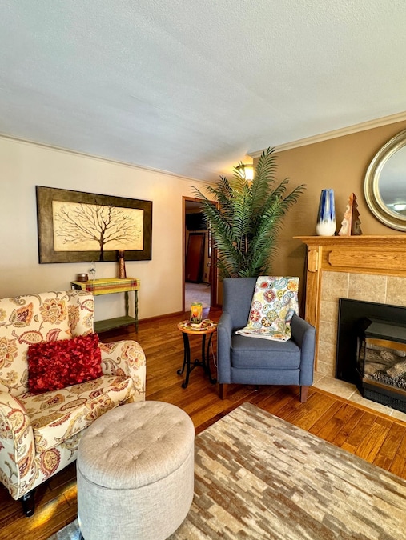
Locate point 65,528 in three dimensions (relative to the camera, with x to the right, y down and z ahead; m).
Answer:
(-0.63, 1.19, 1.24)

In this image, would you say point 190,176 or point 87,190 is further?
point 190,176

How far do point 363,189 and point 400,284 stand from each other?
96 centimetres

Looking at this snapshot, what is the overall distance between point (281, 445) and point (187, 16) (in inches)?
99.5

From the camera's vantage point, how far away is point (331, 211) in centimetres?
246

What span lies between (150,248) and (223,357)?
263cm

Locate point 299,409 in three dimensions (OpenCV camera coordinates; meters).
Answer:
(0.78, 1.13, 2.07)

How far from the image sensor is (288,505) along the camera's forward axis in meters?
1.29

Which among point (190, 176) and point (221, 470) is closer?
point (221, 470)

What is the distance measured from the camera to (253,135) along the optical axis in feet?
9.11

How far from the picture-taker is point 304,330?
2.05 m

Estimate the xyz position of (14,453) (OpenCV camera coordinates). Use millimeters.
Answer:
(-805, 790, 1174)

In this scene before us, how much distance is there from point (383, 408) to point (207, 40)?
2.91m

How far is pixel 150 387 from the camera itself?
2.41 m

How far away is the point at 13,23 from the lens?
1.47m

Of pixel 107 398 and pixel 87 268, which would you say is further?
pixel 87 268

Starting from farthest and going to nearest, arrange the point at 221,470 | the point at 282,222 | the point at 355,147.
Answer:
the point at 282,222 > the point at 355,147 > the point at 221,470

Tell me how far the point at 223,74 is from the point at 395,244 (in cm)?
190

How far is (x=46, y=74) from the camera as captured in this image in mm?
1888

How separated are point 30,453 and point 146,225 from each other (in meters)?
3.36

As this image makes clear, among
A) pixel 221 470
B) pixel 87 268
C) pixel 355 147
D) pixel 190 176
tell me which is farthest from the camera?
pixel 190 176

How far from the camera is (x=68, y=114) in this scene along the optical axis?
248 cm

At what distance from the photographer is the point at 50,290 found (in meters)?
3.47
